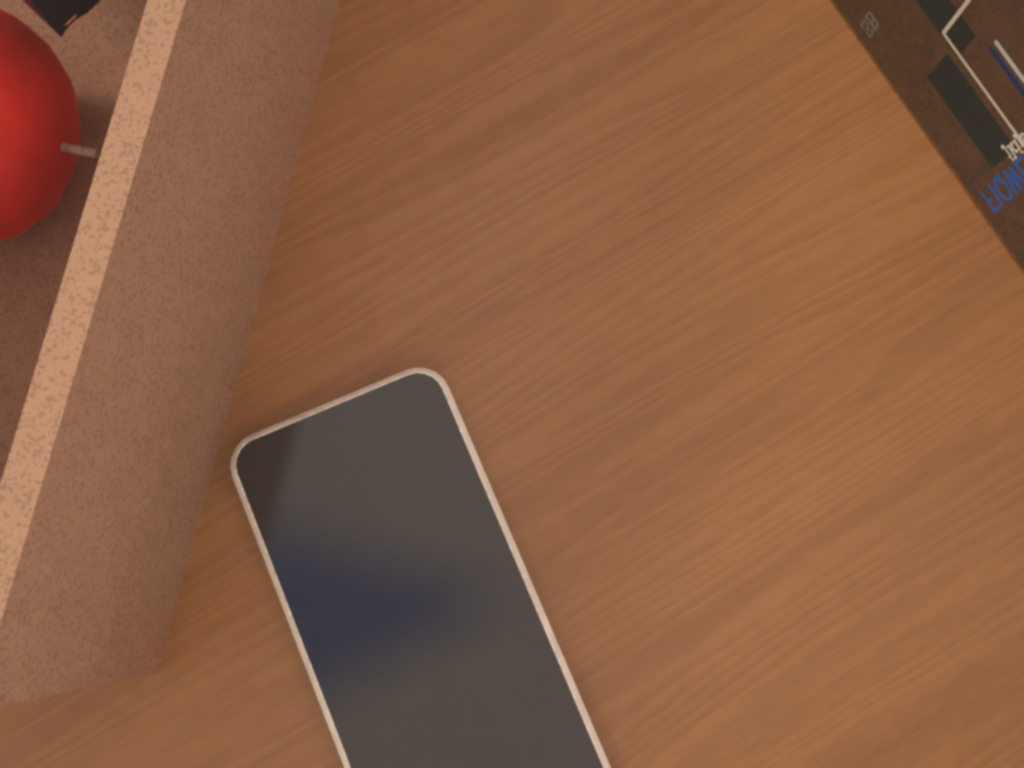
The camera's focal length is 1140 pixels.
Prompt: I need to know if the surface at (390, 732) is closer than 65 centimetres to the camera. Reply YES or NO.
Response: YES

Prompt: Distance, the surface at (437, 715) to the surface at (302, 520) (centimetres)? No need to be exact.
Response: It's about 7 centimetres.

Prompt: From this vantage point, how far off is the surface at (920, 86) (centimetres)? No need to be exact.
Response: Looks like 81 centimetres.

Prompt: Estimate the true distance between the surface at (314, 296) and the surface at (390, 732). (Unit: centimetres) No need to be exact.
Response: Roughly 14 centimetres in a straight line.

